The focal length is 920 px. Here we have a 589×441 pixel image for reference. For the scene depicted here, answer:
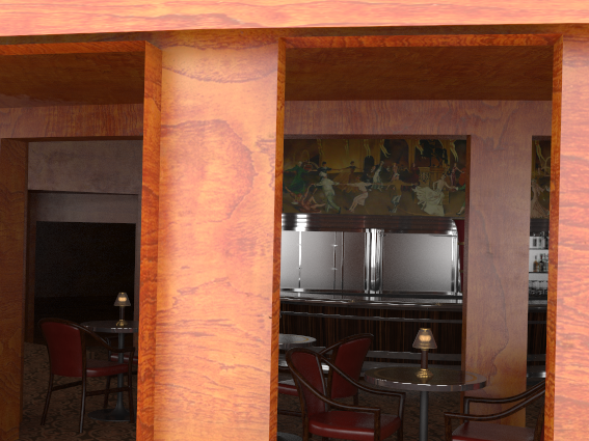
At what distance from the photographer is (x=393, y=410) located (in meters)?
7.76

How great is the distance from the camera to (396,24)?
8.98 ft

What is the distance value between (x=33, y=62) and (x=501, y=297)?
2869 mm

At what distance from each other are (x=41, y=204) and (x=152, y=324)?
12.2 meters

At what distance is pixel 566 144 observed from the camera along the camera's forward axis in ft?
9.47

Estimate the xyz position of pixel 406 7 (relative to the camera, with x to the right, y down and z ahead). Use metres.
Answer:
(0.33, -0.62, 2.73)

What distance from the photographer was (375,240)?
14.8m

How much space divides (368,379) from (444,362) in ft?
24.2

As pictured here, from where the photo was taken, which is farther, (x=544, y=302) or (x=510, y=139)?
(x=544, y=302)

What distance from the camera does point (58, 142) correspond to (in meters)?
13.6

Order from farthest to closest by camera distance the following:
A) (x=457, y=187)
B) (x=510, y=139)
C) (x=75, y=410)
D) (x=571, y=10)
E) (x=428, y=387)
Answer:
(x=457, y=187), (x=75, y=410), (x=510, y=139), (x=428, y=387), (x=571, y=10)

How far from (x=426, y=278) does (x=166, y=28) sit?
41.4 feet

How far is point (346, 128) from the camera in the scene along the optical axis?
17.8 feet

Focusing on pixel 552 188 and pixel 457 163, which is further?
pixel 457 163

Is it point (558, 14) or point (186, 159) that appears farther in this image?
point (186, 159)

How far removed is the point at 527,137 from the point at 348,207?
9.50 meters

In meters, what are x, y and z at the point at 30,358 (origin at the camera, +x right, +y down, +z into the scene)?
(-2.97, 1.56, 10.22)

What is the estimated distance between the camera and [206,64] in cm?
304

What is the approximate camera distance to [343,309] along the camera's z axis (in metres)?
12.1

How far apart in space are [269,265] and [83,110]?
10.6 ft

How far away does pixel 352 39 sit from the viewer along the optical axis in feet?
9.37

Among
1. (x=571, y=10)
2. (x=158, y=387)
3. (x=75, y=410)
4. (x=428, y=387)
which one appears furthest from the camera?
(x=75, y=410)

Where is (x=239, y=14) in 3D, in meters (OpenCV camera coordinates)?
(-0.17, -0.63, 2.80)
